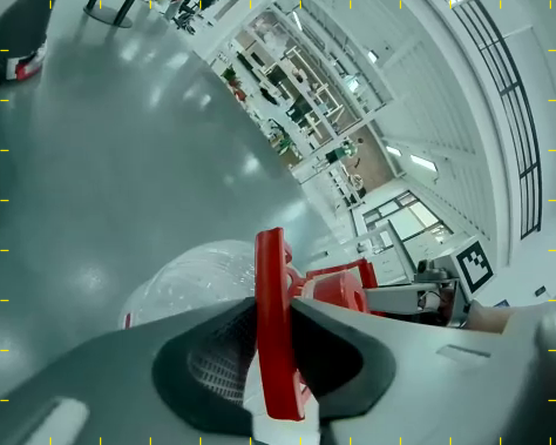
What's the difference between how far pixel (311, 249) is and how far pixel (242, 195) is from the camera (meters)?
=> 0.53 m
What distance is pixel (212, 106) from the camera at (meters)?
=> 1.44 m
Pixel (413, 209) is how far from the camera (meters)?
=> 5.23 m
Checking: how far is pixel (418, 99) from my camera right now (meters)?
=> 2.48 m
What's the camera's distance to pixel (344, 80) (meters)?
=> 1.76 m
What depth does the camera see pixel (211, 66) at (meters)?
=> 1.99 m
